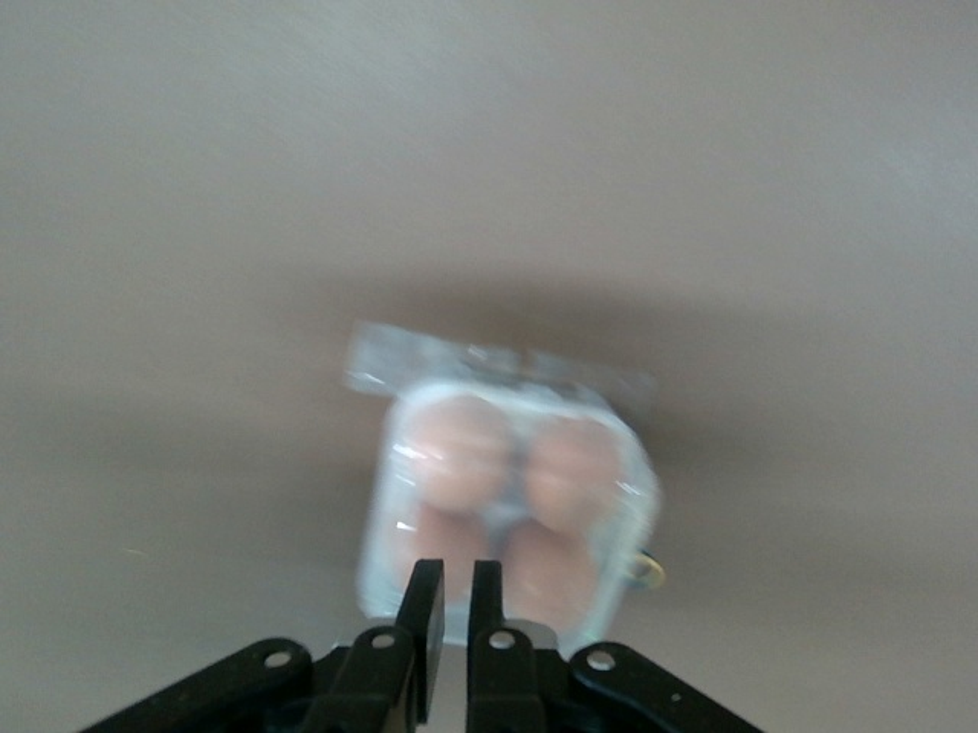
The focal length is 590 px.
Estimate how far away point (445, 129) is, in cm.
22.8
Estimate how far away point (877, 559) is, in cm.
30.8
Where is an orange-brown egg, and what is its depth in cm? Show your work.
Location: (456, 442)
Edge pixels: (442, 401), (481, 505)
Span in the image = sqrt((481 - 442)**2 + (505 - 401)**2) = 111 px
Actual span ~ 4.3 cm
Distance = focal length * actual span / span in the image = 590 * 4.3 / 111 = 22.9 cm
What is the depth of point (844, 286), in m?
0.259
